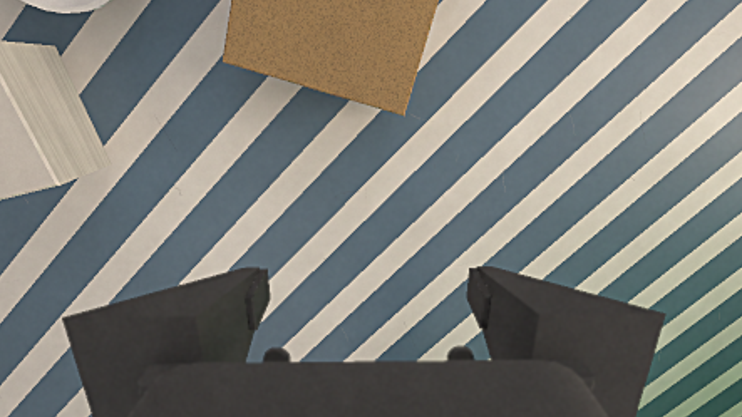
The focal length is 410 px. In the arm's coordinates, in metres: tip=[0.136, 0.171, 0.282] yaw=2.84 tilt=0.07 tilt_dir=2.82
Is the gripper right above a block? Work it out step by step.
Block: pixel (12, 114)
Where the gripper would land: (350, 159)
Error right in the picture ≈ -0.185 m
Error up in the picture ≈ 0.039 m
Picture right, in the arm's axes = (cos(yaw), sin(yaw)) = (cos(2.84), sin(2.84)) = (-0.955, 0.297)
Picture up, in the arm's axes = (-sin(yaw), cos(yaw)) = (-0.297, -0.955)
Move = error right · picture right + error up · picture up = -0.185 · (-0.955, 0.297) + 0.039 · (-0.297, -0.955) = (0.165, -0.092) m
Goal = tip + move = (0.136, 0.171) + (0.165, -0.092) = (0.301, 0.079) m
Length of the move = √(0.165² + (-0.092)²) = 0.189 m
Lined up (within 0.02 m)? 0.189 ≥ 0.02, so no
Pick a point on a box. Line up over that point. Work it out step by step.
Box: pixel (329, 12)
Where the gripper would land: (350, 159)
Error right in the picture ≈ -0.012 m
Error up in the picture ≈ 0.090 m
Picture right, in the arm's axes = (cos(yaw), sin(yaw)) = (cos(2.84), sin(2.84)) = (-0.955, 0.297)
Picture up, in the arm's axes = (-sin(yaw), cos(yaw)) = (-0.297, -0.955)
Move = error right · picture right + error up · picture up = -0.012 · (-0.955, 0.297) + 0.090 · (-0.297, -0.955) = (-0.015, -0.090) m
Goal = tip + move = (0.136, 0.171) + (-0.015, -0.090) = (0.121, 0.081) m
Length of the move = √((-0.015)² + (-0.090)²) = 0.091 m
Lined up before moving (within 0.02 m)? 0.091 ≥ 0.02, so no
